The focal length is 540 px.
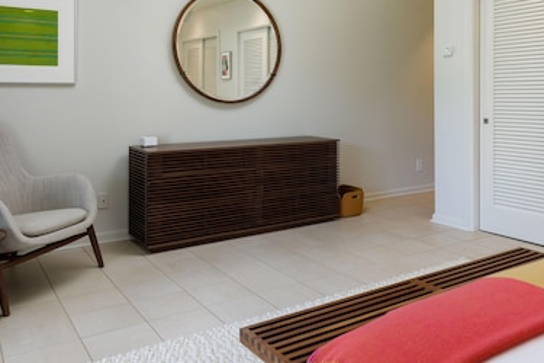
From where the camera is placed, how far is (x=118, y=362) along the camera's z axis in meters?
2.37

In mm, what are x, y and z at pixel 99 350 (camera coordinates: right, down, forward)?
(-735, 724, 2523)

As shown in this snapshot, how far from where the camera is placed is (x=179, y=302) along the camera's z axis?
3030mm

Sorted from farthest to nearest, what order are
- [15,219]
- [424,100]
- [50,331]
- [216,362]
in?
[424,100]
[15,219]
[50,331]
[216,362]

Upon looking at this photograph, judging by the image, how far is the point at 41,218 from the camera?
10.8ft

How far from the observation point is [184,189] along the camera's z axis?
406 cm

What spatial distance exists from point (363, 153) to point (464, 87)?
153cm

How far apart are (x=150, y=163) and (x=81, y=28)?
3.71 ft

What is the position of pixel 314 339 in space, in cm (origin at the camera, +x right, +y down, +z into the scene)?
(14, 49, 174)

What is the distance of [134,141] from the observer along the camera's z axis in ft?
14.2

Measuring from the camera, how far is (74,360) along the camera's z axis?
8.01ft

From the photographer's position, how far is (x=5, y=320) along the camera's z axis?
2.91 meters

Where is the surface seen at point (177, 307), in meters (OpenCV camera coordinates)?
(-0.48, 0.65, 2.97)

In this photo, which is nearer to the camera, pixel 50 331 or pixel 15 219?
pixel 50 331

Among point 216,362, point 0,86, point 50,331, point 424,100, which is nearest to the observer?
point 216,362

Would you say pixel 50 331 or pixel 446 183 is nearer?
pixel 50 331

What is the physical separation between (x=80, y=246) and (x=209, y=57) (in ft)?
5.79

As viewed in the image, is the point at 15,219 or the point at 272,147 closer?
the point at 15,219

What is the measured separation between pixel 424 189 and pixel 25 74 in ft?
13.4

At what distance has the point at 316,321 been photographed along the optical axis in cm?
189

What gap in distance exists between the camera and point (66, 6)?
13.0ft

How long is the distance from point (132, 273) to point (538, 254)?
2.38 meters

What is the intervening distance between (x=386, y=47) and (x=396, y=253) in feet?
8.57
